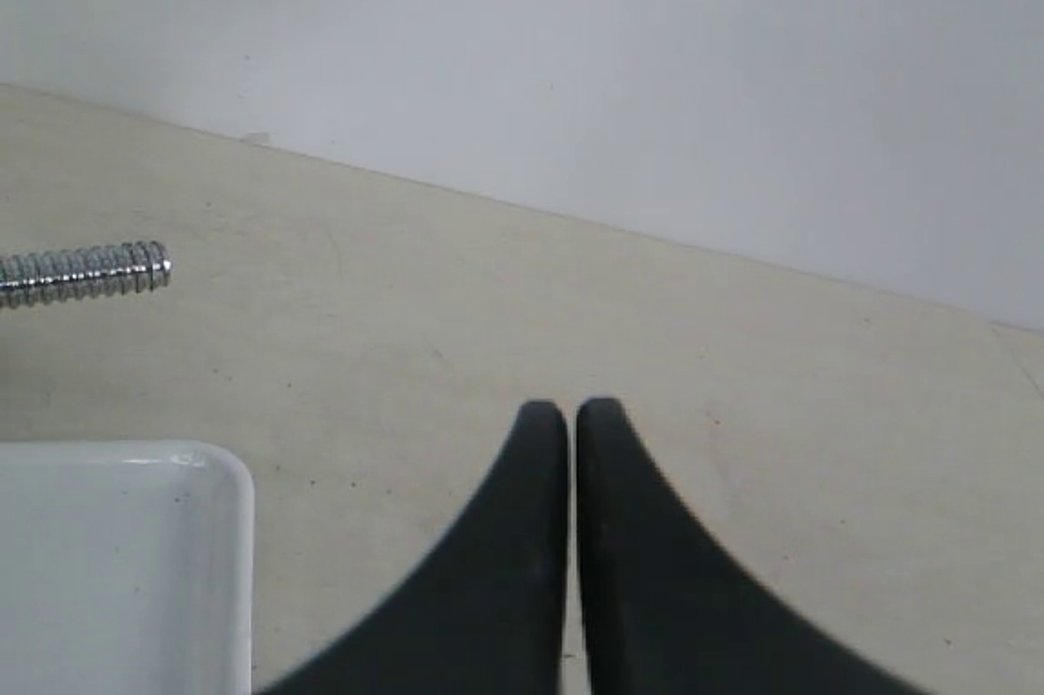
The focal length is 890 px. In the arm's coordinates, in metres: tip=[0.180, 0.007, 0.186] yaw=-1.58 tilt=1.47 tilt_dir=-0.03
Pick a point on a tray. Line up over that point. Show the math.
Tray: at (128, 552)
Going straight down, the gripper lands: below the image
Gap right in the image ≈ -0.119 m
Gap up in the image ≈ 0.157 m
Image right, in the arm's axes = (cos(yaw), sin(yaw)) = (cos(-1.58), sin(-1.58)) = (-0.009, -1.000)
Image up, in the arm's axes = (-sin(yaw), cos(yaw)) = (1.000, -0.009)
Move = gap right × image right + gap up × image up = -0.119 × (-0.009, -1.000) + 0.157 × (1.000, -0.009) = (0.158, 0.118) m
Target = tip + move = (0.180, 0.007) + (0.158, 0.118) = (0.338, 0.125) m
Distance to move = √(0.158² + 0.118²) = 0.197 m
Lined up before the move (within 0.02 m)? 0.197 ≥ 0.02, so no
